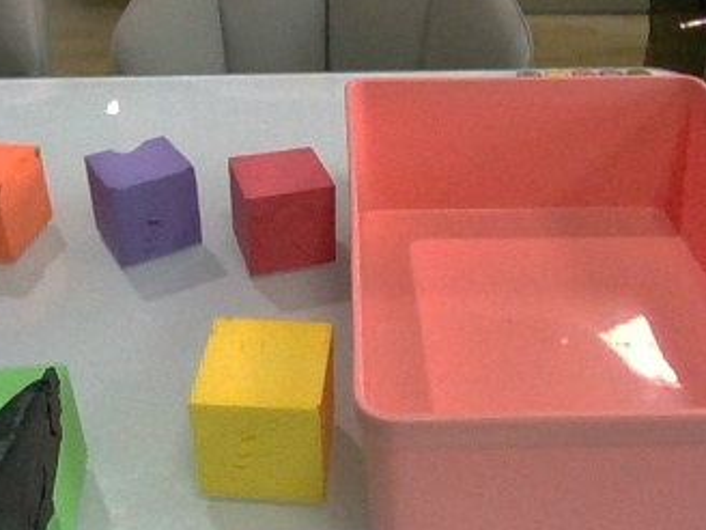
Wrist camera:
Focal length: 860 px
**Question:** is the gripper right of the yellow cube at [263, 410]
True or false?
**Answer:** True.

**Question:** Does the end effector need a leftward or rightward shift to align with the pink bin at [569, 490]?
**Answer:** Right.

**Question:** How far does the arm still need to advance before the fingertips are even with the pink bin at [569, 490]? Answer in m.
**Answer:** 0.156 m.

